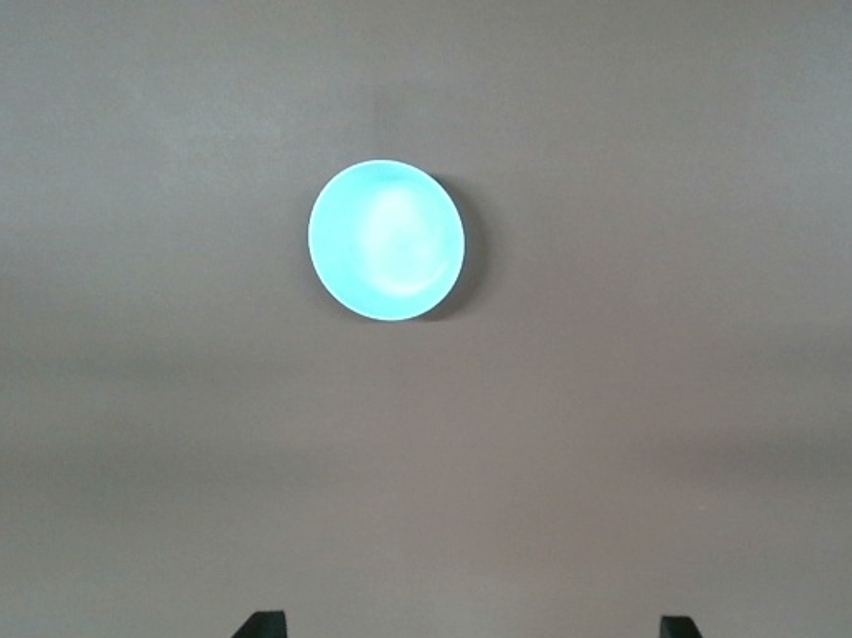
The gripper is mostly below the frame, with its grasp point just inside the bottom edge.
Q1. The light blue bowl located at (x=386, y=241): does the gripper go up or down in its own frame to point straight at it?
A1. Up.

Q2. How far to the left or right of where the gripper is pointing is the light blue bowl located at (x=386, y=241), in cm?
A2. Left: 9.7 centimetres.

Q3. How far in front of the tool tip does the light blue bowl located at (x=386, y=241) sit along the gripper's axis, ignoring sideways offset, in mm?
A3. 383 millimetres.

